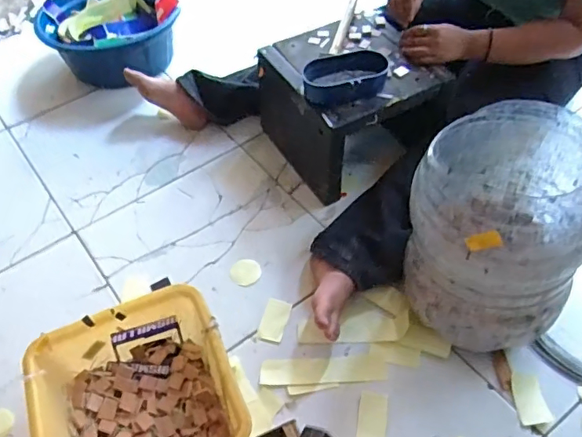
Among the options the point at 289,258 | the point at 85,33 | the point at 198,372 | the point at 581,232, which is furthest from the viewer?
the point at 85,33

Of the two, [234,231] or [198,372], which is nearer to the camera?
[198,372]

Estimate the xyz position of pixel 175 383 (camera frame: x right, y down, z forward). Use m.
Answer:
(-0.175, 0.249, 0.763)

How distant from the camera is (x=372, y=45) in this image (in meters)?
1.006

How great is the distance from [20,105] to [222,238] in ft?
2.074

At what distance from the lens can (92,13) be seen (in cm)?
128.9

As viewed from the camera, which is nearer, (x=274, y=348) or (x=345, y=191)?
(x=274, y=348)

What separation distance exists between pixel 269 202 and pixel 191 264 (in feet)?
0.657

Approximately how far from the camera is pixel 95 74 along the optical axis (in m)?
1.221

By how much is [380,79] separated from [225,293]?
1.519 feet

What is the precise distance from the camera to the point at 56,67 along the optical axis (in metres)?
1.289

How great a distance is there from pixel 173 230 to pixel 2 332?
34.8cm

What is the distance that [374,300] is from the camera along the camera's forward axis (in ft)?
2.897

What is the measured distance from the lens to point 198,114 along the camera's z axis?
1152mm

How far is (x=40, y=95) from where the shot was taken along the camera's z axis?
1232 millimetres

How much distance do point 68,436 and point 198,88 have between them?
0.743m

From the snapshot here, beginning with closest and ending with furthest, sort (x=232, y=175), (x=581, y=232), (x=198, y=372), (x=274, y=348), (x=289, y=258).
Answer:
1. (x=581, y=232)
2. (x=198, y=372)
3. (x=274, y=348)
4. (x=289, y=258)
5. (x=232, y=175)

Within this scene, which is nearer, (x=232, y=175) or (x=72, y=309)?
(x=72, y=309)

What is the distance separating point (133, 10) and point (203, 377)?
38.90 inches

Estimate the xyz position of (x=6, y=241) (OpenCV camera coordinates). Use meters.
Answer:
(-0.556, 0.044, 0.987)

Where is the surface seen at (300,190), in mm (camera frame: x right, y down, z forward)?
(19, -57, 1050)

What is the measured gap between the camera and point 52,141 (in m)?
1.160

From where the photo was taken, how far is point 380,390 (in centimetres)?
79.6
